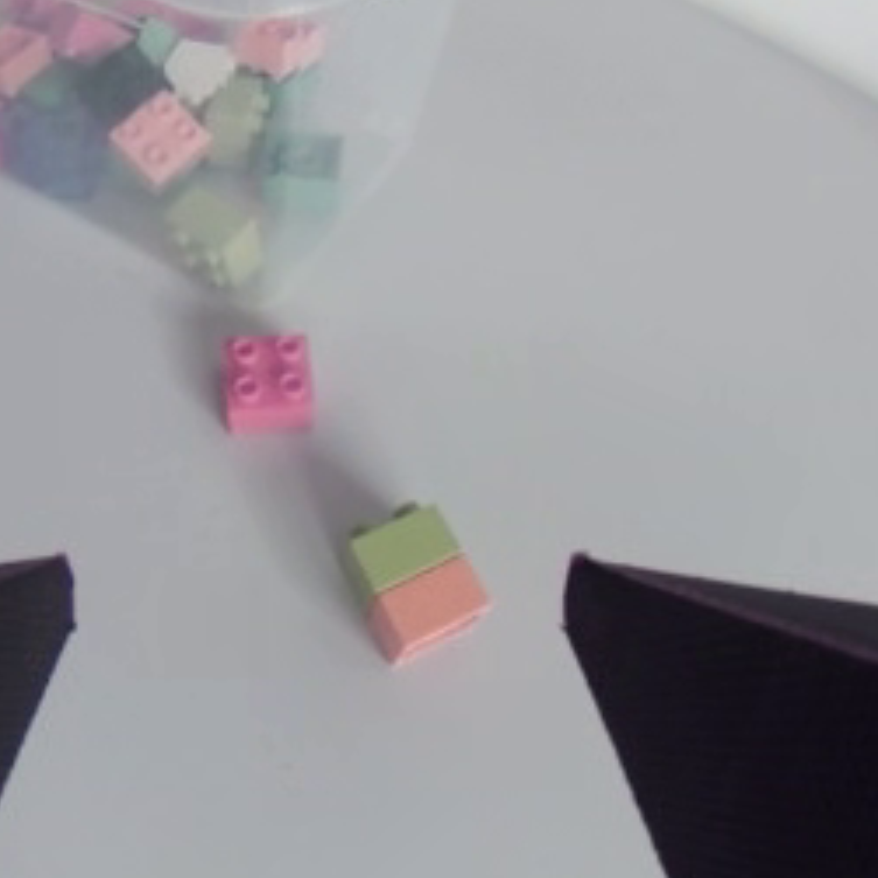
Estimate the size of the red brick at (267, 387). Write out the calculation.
Actual size ≈ 3.6 cm
Opposite edges: (267, 334), (267, 432)
Size in the image = 432 - 334 = 98 px
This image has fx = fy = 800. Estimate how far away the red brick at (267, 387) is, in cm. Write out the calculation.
Distance = focal length · actual size / size in the image = 800 · 3.6 / 98 = 29.4 cm
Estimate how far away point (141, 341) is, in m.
0.32
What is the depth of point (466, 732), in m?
0.24
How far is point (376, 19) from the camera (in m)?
0.24
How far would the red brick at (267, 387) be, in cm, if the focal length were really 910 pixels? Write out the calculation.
Distance = focal length · actual size / size in the image = 910 · 3.6 / 98 = 33.4 cm
